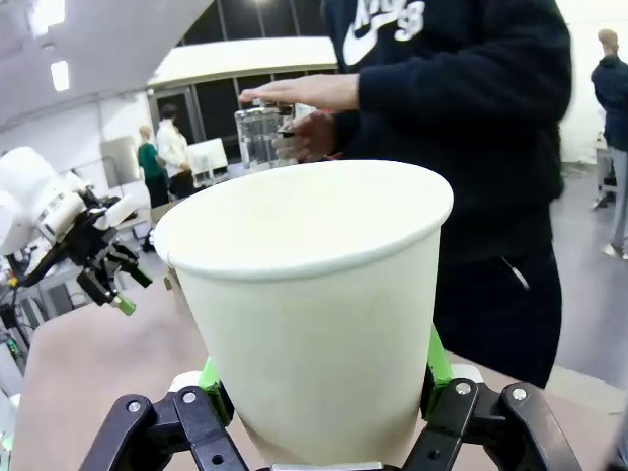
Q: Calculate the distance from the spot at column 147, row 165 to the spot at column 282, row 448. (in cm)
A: Straight line: 489.5 cm.
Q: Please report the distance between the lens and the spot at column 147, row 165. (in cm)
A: 439.3 cm or so.
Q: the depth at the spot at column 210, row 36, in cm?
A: Estimated at 545.6 cm.
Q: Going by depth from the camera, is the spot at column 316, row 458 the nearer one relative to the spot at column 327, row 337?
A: no
